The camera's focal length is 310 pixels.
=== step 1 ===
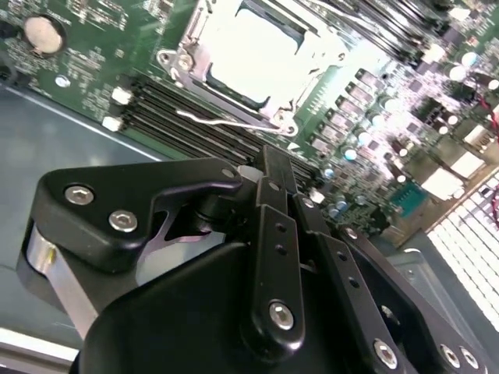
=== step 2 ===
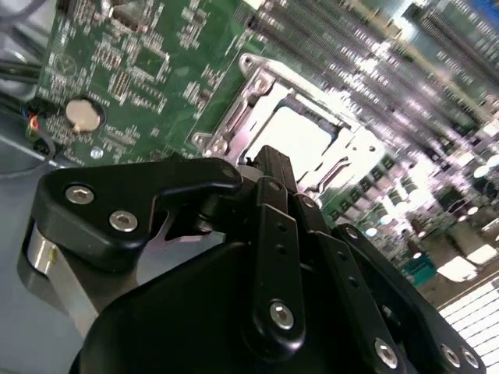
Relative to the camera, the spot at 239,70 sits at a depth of 17.1 cm.
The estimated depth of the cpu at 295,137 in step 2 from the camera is 18.4 cm.
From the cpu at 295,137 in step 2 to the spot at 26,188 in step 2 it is 16.1 cm.
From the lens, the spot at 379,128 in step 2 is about 18.7 cm away.
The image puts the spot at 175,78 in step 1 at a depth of 19.4 cm.
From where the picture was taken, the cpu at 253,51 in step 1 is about 18.1 cm away.
